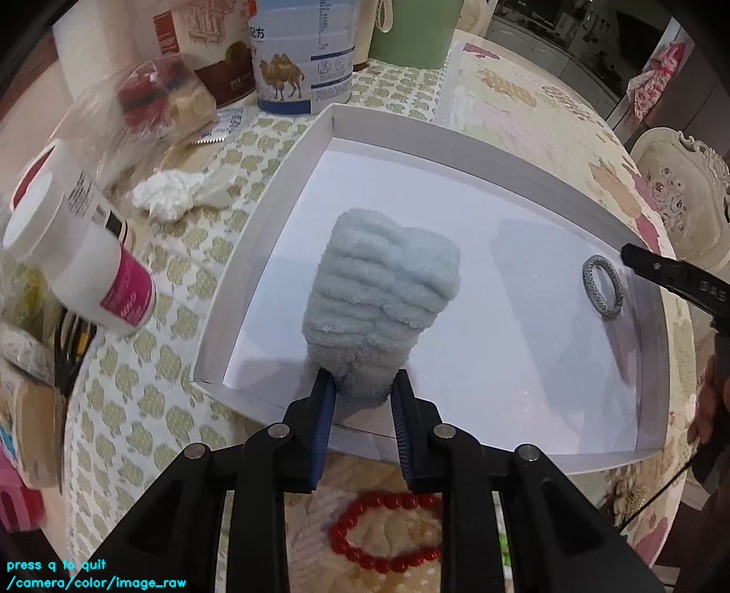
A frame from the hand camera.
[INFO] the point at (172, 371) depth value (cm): 12.9
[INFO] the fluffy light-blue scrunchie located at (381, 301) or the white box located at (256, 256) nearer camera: fluffy light-blue scrunchie
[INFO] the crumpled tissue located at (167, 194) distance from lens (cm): 13.8
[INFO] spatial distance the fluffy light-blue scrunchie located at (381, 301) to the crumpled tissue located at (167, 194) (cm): 15.9
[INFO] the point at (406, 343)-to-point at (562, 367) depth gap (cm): 5.4
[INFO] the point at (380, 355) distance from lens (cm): 10.0
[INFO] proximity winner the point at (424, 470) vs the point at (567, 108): point at (424, 470)
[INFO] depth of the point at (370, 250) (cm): 8.5
